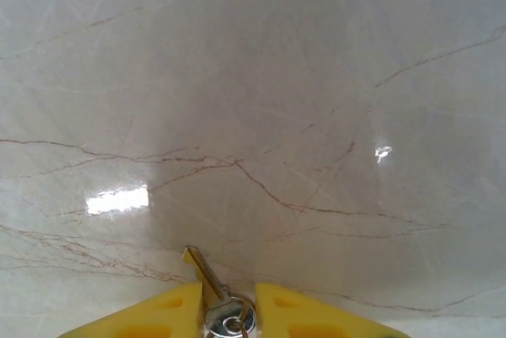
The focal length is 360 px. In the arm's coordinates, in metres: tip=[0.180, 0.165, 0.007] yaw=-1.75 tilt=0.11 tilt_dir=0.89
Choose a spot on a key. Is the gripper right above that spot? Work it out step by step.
Key: at (206, 275)
Where the gripper would land: (229, 302)
Offset right in the image ≈ -0.006 m
Offset up in the image ≈ 0.008 m
Image right, in the arm's axes = (cos(yaw), sin(yaw)) = (cos(-1.75), sin(-1.75)) = (-0.178, -0.984)
Image up, in the arm's axes = (-sin(yaw), cos(yaw)) = (0.984, -0.178)
Move = offset right * image right + offset up * image up = -0.006 * (-0.178, -0.984) + 0.008 * (0.984, -0.178) = (0.009, 0.004) m
Goal = tip + move = (0.180, 0.165) + (0.009, 0.004) = (0.189, 0.169) m
Distance to move = sqrt(0.009^2 + 0.004^2) = 0.010 m
Lined up (within 0.02 m)? 0.010 < 0.02, so yes
